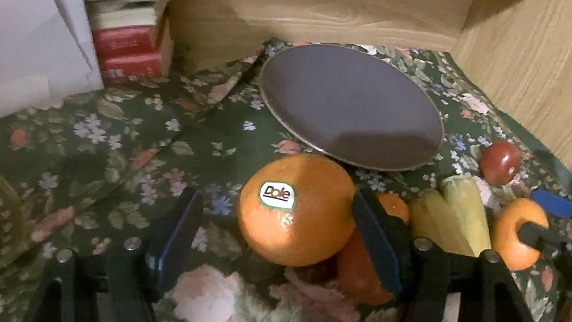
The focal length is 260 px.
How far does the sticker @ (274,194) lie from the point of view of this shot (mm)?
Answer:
117mm
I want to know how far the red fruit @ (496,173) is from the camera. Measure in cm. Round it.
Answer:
19cm
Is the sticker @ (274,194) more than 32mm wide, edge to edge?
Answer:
no
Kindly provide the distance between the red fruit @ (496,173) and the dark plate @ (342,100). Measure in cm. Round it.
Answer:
19cm
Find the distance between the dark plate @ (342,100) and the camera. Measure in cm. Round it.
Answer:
26cm
